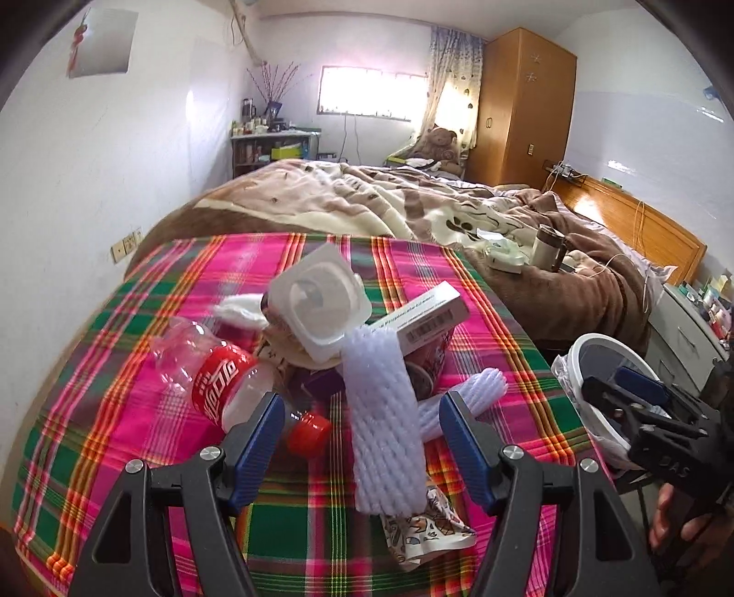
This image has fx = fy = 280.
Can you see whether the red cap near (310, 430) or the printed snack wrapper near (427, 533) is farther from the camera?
Probably the red cap.

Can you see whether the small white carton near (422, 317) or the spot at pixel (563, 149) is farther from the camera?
Probably the spot at pixel (563, 149).

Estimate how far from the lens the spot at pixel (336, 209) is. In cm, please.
Estimated at 77.2 cm.

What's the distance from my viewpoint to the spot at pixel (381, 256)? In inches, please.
The spot at pixel (381, 256) sits about 16.9 in away.

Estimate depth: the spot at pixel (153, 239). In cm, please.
54.0 cm.

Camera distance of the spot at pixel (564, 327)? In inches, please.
24.9 in.

